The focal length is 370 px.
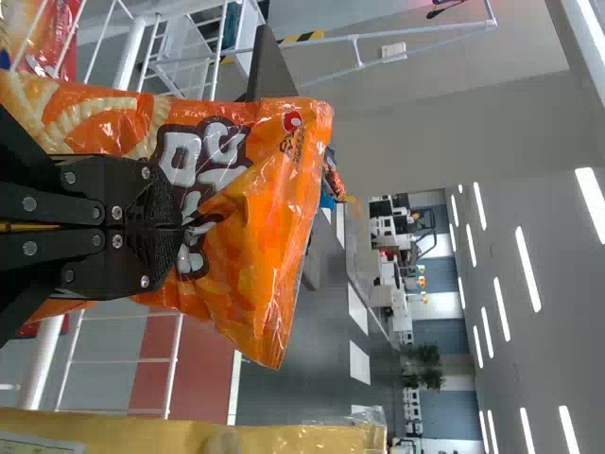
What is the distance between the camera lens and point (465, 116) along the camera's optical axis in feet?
5.899

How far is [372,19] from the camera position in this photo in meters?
2.018

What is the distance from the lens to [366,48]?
6.216 feet

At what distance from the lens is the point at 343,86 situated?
1843 millimetres

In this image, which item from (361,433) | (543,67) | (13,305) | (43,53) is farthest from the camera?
(543,67)

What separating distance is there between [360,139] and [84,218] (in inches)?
76.71

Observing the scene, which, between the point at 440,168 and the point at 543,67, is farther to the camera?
the point at 440,168

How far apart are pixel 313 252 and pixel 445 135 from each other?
37.60 inches

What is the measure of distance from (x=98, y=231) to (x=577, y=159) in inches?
95.78

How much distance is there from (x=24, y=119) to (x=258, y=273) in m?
0.143

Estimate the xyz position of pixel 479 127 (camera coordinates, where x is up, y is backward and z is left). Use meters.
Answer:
(0.486, -1.841, -0.859)

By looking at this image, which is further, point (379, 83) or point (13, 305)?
point (379, 83)

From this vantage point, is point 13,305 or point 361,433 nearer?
point 13,305

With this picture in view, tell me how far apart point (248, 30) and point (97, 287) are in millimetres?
2011

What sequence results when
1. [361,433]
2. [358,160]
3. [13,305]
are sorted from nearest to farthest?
1. [13,305]
2. [361,433]
3. [358,160]

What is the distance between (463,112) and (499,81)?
0.201 meters

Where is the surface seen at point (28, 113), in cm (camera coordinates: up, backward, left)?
(5.6, -18.7, 14.1)

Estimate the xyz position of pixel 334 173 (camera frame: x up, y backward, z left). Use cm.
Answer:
(21.1, -153.4, -11.2)

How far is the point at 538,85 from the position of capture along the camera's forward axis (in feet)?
5.319

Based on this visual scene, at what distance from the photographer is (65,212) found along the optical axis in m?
0.105

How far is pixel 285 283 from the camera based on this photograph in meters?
0.181

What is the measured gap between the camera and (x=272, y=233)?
176mm

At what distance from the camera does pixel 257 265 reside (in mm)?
170
